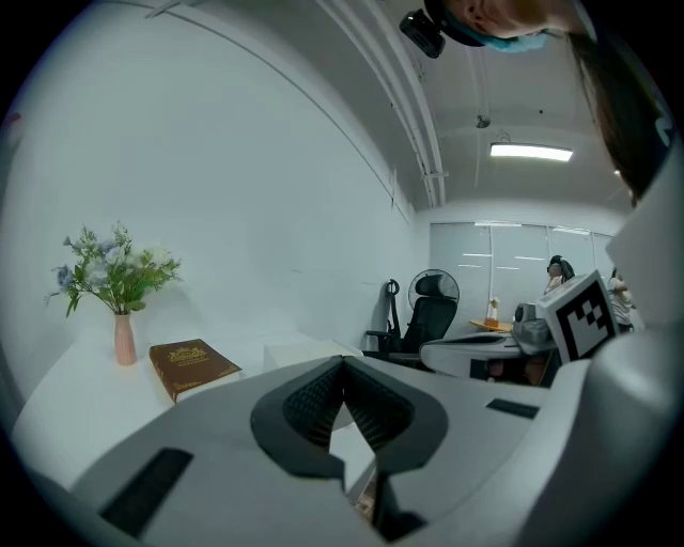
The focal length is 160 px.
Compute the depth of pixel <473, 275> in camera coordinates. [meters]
2.296 meters
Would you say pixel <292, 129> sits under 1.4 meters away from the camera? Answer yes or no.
yes
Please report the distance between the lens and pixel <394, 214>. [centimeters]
196.2 centimeters
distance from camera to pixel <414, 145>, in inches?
61.2 inches
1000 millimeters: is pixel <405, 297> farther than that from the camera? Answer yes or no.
yes
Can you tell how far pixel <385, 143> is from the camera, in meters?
1.742 meters
